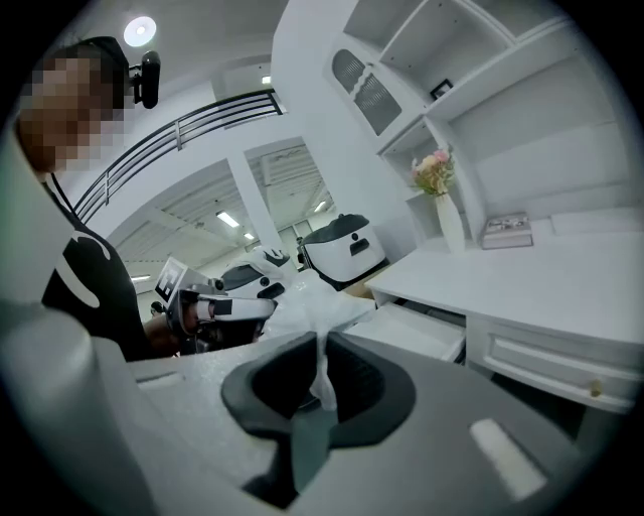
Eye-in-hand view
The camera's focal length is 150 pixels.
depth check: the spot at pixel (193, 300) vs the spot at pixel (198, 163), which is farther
In terms of distance to the camera, between the spot at pixel (193, 300) and the spot at pixel (198, 163) the larger belongs to the spot at pixel (198, 163).

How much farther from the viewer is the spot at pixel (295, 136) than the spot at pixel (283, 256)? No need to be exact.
The spot at pixel (295, 136) is farther from the camera than the spot at pixel (283, 256) by 32 in.

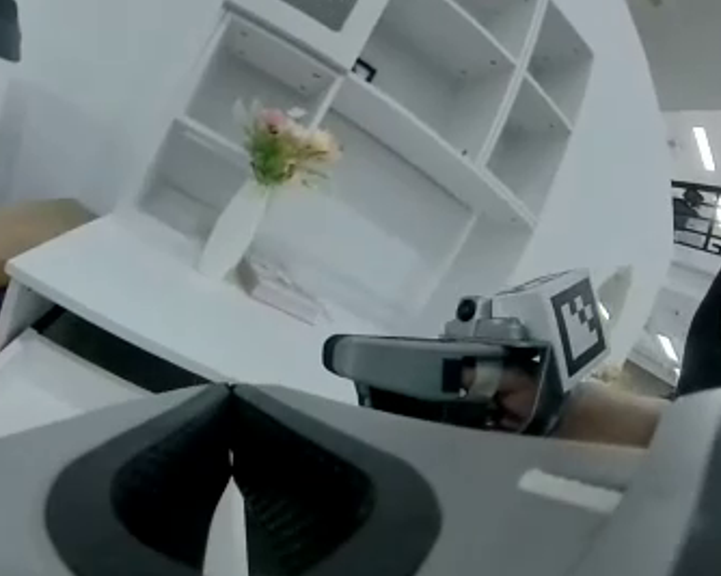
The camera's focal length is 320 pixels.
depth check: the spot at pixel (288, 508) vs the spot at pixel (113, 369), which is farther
In terms of distance to the camera, between the spot at pixel (288, 508) and the spot at pixel (113, 369) the larger belongs to the spot at pixel (113, 369).

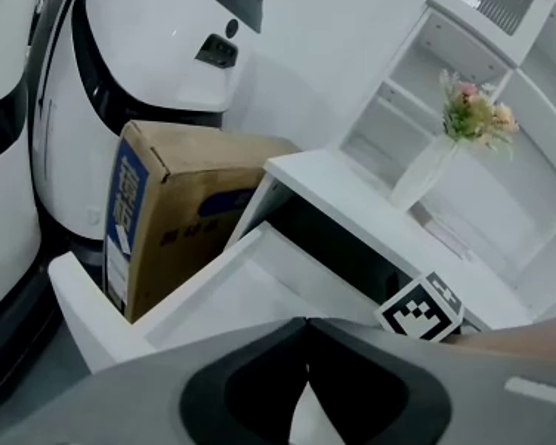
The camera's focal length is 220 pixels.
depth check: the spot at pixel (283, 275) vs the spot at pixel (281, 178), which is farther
In terms of distance to the camera, between the spot at pixel (283, 275) and the spot at pixel (281, 178) the larger belongs to the spot at pixel (283, 275).

